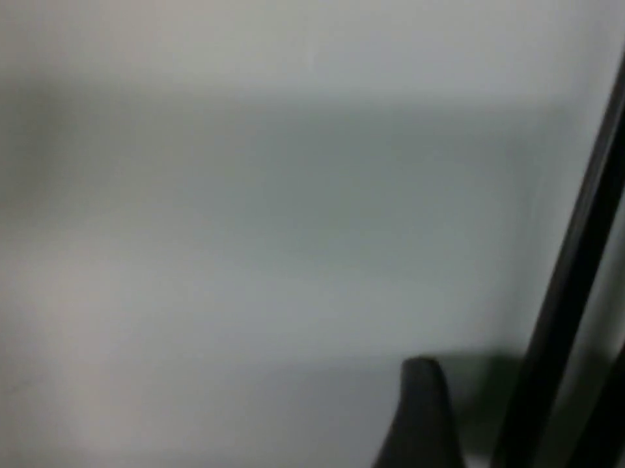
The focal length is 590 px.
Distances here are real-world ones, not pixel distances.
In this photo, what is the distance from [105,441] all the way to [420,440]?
0.070 m

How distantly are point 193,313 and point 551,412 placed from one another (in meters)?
0.071

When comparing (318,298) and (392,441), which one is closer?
(392,441)

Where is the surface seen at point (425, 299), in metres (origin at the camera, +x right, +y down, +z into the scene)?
(0.021, 0.012, 0.109)

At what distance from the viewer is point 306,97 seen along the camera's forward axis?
0.100m

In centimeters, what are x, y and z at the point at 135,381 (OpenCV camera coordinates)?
(-3.4, 2.9, 11.8)

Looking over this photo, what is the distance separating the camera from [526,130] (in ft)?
0.325

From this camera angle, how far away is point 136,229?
109 mm

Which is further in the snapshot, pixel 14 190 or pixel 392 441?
pixel 14 190

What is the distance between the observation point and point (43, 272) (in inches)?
4.42

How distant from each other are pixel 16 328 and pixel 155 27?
2.45 inches

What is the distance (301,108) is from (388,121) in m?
0.015

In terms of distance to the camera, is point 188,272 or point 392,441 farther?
point 188,272

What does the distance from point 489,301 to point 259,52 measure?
0.060m

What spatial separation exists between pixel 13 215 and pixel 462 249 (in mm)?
81

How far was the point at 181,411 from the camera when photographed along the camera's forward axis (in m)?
0.119

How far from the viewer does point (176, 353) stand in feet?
0.379

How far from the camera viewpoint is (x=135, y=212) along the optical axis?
108 mm

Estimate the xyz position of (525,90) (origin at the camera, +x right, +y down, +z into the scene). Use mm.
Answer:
(36, -24, 97)

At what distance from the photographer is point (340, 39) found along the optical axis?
9.7 centimetres

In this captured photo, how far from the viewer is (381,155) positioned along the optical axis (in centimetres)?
10.2
